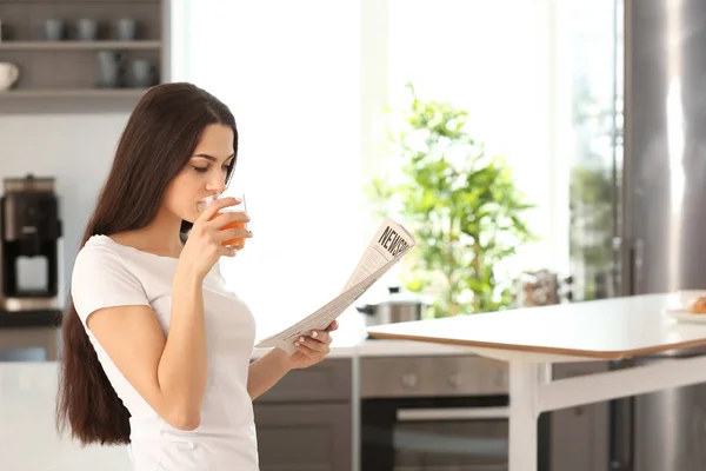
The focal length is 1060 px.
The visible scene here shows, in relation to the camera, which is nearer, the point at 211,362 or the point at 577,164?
the point at 211,362

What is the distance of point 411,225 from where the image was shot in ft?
14.9

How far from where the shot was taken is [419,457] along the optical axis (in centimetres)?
378

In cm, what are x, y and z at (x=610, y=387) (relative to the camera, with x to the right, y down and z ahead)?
(65, 38, 267)

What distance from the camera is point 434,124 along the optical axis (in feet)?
15.0

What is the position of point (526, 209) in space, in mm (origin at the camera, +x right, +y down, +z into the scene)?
(747, -114, 4559)

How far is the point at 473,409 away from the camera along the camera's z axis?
384cm

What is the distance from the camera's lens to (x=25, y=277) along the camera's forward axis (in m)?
4.51

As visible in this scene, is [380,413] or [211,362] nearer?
[211,362]

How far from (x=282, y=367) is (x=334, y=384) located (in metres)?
2.05

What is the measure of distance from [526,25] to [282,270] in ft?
5.16

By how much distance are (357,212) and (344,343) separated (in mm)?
994

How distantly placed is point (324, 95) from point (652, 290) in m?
1.67

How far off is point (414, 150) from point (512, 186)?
0.45 m

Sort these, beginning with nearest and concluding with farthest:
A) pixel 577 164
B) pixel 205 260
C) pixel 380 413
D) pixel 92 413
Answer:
pixel 205 260
pixel 92 413
pixel 380 413
pixel 577 164

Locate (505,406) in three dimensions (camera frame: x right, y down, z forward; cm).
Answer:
(56, 63, 388)

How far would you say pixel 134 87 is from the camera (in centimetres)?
442

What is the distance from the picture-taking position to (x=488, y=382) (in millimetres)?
3869

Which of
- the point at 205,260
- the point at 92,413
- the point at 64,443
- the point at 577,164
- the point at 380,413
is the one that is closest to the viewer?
the point at 205,260

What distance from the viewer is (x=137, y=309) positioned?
4.70 ft

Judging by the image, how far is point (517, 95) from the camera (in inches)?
190

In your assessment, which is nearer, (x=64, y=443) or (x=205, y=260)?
(x=205, y=260)

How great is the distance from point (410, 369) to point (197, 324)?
2.48 meters
